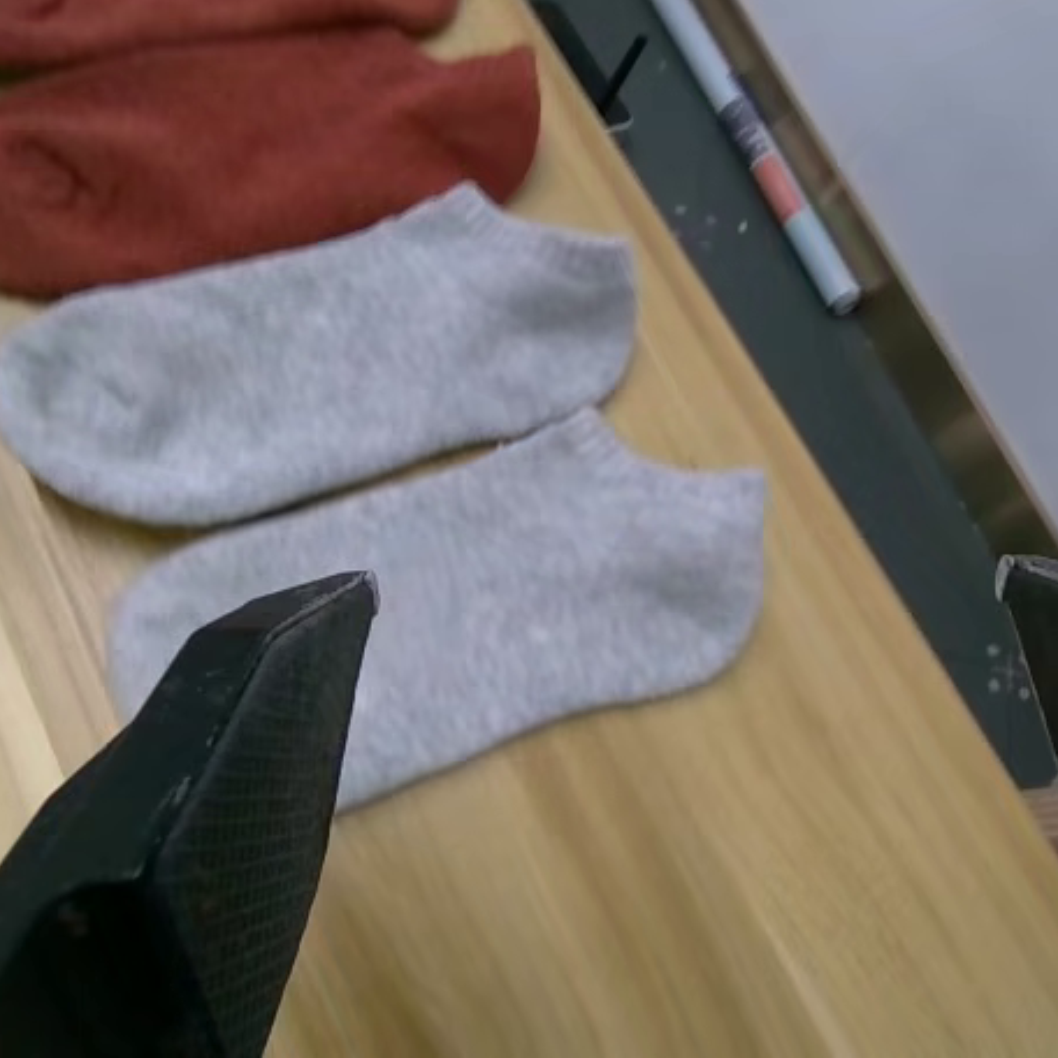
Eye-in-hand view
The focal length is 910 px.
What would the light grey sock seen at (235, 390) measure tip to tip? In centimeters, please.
I'd say 17.2cm.
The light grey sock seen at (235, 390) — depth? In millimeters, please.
Looks like 235mm.
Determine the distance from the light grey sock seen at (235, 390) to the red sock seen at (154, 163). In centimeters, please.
roughly 8.2cm
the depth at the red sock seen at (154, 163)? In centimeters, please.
Roughly 26.1cm from the viewpoint.
